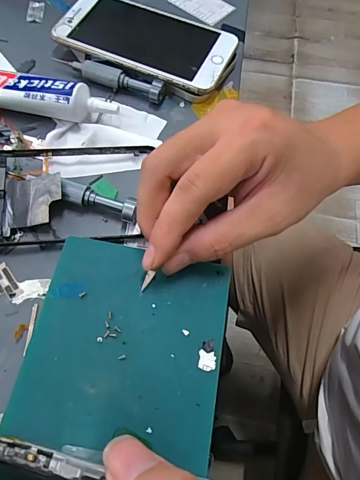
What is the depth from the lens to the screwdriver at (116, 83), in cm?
32.7
